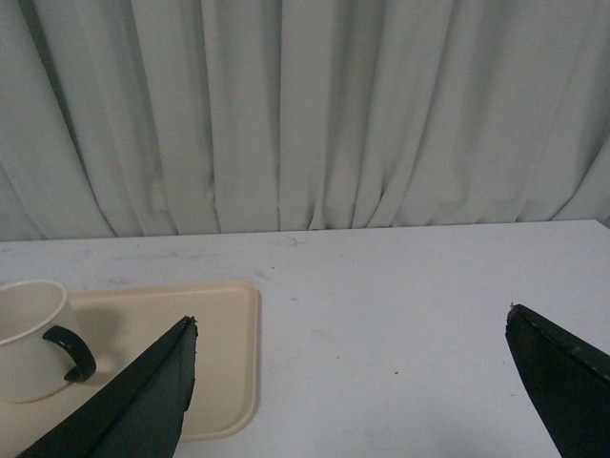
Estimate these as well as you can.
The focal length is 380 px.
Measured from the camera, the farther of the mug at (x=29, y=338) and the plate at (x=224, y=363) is the plate.
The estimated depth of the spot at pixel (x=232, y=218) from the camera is 61.3 cm.
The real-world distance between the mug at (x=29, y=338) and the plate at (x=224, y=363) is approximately 18.1 cm.
